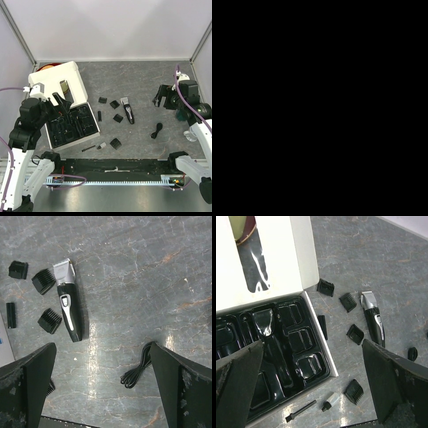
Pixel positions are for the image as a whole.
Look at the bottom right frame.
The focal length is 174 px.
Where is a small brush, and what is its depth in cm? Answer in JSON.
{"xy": [301, 411], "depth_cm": 39.0}
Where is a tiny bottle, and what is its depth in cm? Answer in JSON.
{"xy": [331, 401], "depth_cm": 41.3}
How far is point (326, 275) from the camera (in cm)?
49.9
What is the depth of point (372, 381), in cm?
12.4
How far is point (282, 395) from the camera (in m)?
0.332
